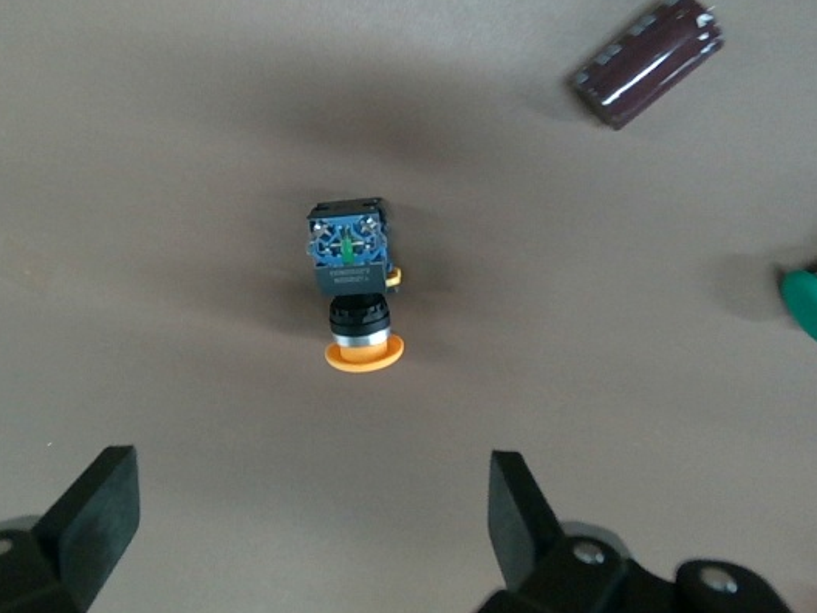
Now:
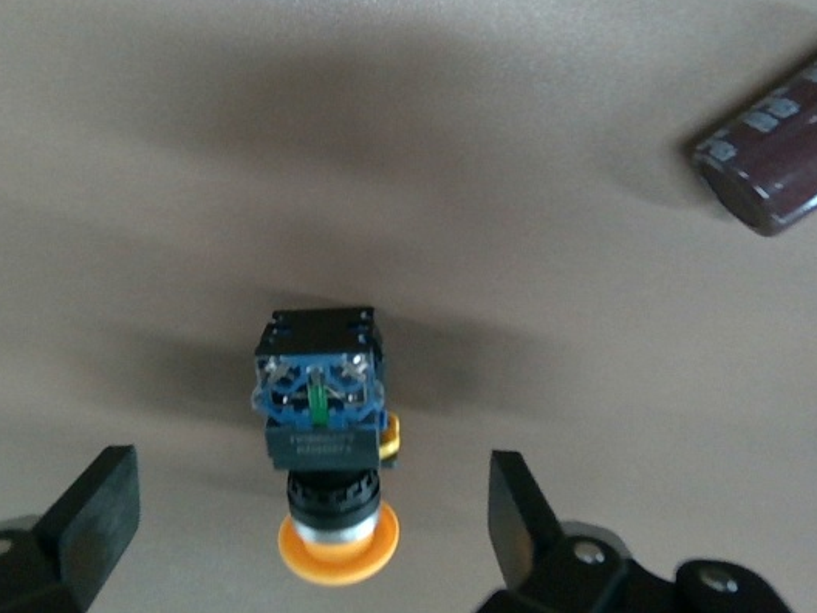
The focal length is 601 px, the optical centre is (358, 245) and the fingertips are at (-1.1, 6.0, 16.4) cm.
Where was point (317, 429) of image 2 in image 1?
[346, 265]
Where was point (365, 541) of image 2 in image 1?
[381, 346]
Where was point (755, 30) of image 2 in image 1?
[602, 5]
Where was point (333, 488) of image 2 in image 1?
[358, 308]
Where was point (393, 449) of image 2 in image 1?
[395, 282]
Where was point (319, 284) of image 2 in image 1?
[345, 184]
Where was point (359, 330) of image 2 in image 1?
[371, 206]
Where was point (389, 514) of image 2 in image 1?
[397, 338]
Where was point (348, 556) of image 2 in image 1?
[370, 356]
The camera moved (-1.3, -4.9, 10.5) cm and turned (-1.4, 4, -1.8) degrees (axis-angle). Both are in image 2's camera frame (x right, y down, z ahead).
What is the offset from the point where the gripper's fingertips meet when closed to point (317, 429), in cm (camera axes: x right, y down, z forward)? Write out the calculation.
In image 1: (346, 265)
Lens distortion: small
With the camera's turn undone = (346, 265) rotated by (1.4, -4, 1.8) degrees = (304, 249)
Parallax in y = 249 − 429 = -180 px
Pixels from centre = 249 − 245 = 4 px
Depth = (focal length × move down − pixels from centre × move ahead) / parallax = (601 × (-4.9) − 4 × 10.5) / (-180) = (-2944.9 − 42) / (-180) = -2986.9 / (-180) = 16.6 cm
Right of the camera = (x − centre x) × depth / focal length = (317 − 358) × 16.6 / 601 = -1.1 cm
Down from the camera = (y − centre y) × depth / focal length = (429 − 245) × 16.6 / 601 = 5.1 cm
From the fingertips = (right, down, depth) − fingertips = (-1.1, 5.1, 16.6) − (-1.1, 6.0, 16.4) = (0.0, -0.9, 0.2) cm
Between the fingers? yes
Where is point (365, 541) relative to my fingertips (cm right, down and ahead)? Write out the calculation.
In image 1: (381, 346)
Lens distortion: small
With the camera's turn undone = (381, 346) rotated by (1.4, -4, 1.8) degrees = (336, 331)
Parallax in y = 331 − 541 = -210 px
Pixels from centre = 331 − 245 = 86 px
Depth = (focal length × move down − pixels from centre × move ahead) / parallax = (601 × (-4.9) − 86 × 10.5) / (-210) = (-2944.9 − 903) / (-210) = -3847.9 / (-210) = 18.3 cm
Right of the camera = (x − centre x) × depth / focal length = (365 − 358) × 18.3 / 601 = 0.2 cm
Down from the camera = (y − centre y) × depth / focal length = (541 − 245) × 18.3 / 601 = 9.0 cm
From the fingertips = (right, down, depth) − fingertips = (0.2, 9.0, 18.3) − (-1.1, 6.0, 16.4) = (1.3, 3.0, 1.9) cm
Between the fingers? no
